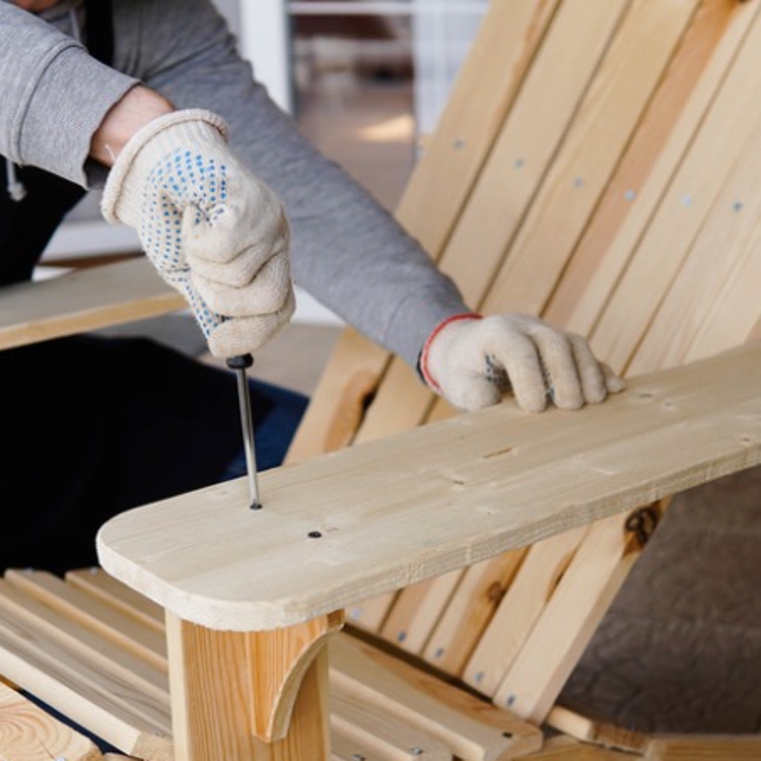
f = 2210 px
Estimate how far the white work glove at column 206, row 228 lies from point column 507, row 61 in the physical scene. [metres] Round it. Answer in JSON.
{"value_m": 0.7}
For the log: distance between the blue jeans at column 268, row 457 and the metal screwdriver shaft at column 246, row 425, in metres? Round it. Answer in JSON.
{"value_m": 0.6}
From the camera, how far is the white work glove at column 206, row 228, in metres? Round it. Answer in JSON.
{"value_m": 1.5}
Figure out the depth difference between point column 507, row 61 and the closer metal screwdriver shaft at column 246, row 425
[metres] Round it. Answer in JSON.
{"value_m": 0.5}
depth of the blue jeans at column 268, row 457
[metres] Round it. Answer in JSON.
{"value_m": 2.2}
Report the depth value at point column 675, row 96. [metres] Round it. Answer in JSON.
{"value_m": 2.0}
How far does point column 534, row 143 lie from the point of view of this shot, in metres? Round it. Answer in JSON.
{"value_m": 2.1}
Can you tell how far point column 677, row 275 is from the camera, in metres? Round it. Answer in JSON.
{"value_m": 1.9}
